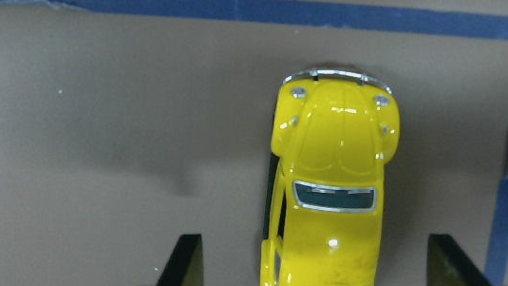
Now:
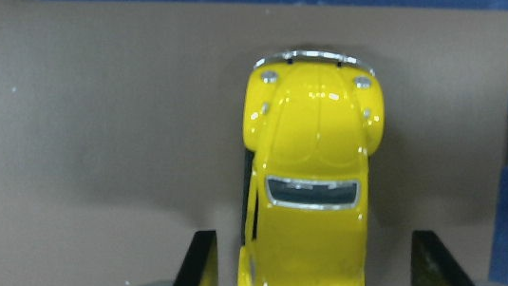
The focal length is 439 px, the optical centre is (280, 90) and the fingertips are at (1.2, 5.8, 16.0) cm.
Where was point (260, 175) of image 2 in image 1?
[288, 179]
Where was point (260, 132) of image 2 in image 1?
[288, 141]
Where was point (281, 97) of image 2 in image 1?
[309, 111]
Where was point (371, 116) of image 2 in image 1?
[388, 130]
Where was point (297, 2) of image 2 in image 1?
[324, 24]
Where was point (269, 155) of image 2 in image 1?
[296, 162]
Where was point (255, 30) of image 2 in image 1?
[285, 47]
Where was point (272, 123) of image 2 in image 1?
[300, 135]
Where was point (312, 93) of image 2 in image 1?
[337, 108]
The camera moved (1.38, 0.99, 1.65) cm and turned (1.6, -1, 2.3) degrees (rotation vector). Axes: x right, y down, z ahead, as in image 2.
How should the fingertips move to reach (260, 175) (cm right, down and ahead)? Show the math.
Match in image 1: (288, 179)
Lens distortion: small
Corrected for the turn = (288, 179) rotated by (-1.6, 1, -2.3) degrees = (300, 191)
Parallax in x = 300 - 260 = 40 px
Pixels from centre = 300 - 280 = 20 px
Depth = (focal length * move right - pixels from centre * move ahead) / parallax = (439 * 1.38 - 20 * 1.65) / 40 = (605.82 - 33) / 40 = 572.82 / 40 = 14.3 cm
Right of the camera = (x - centre x) * depth / focal length = (260 - 280) * 14.3 / 439 = -0.7 cm
Down from the camera = (y - centre y) * depth / focal length = (175 - 90) * 14.3 / 439 = 2.8 cm
Offset = (right, down, depth) - fingertips = (-0.7, 2.8, 14.3) - (1.2, 5.8, 16.0) = (-1.9, -3.0, -1.7) cm
If I closed now, would that point be between the fingertips? no
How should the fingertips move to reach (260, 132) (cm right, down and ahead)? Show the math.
Match in image 1: (288, 141)
Lens distortion: small
Corrected for the turn = (288, 141) rotated by (-1.6, 1, -2.3) degrees = (298, 153)
Parallax in x = 298 - 260 = 38 px
Pixels from centre = 298 - 280 = 18 px
Depth = (focal length * move right - pixels from centre * move ahead) / parallax = (439 * 1.38 - 18 * 1.65) / 38 = (605.82 - 29.7) / 38 = 576.12 / 38 = 15.2 cm
Right of the camera = (x - centre x) * depth / focal length = (260 - 280) * 15.2 / 439 = -0.7 cm
Down from the camera = (y - centre y) * depth / focal length = (132 - 90) * 15.2 / 439 = 1.5 cm
Offset = (right, down, depth) - fingertips = (-0.7, 1.5, 15.2) - (1.2, 5.8, 16.0) = (-1.9, -4.3, -0.8) cm
If I closed now, would that point be between the fingertips? no
